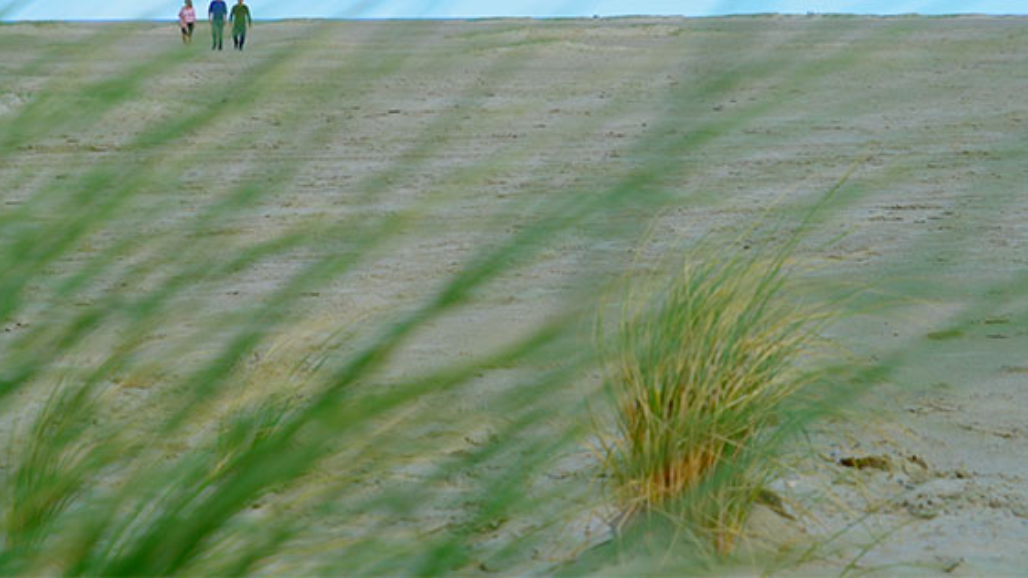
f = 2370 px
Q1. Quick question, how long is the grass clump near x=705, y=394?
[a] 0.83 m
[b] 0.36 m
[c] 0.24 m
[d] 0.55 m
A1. [d]

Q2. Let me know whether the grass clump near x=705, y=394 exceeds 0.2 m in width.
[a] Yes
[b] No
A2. [a]

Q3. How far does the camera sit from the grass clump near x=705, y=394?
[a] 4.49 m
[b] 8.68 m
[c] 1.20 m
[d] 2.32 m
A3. [a]

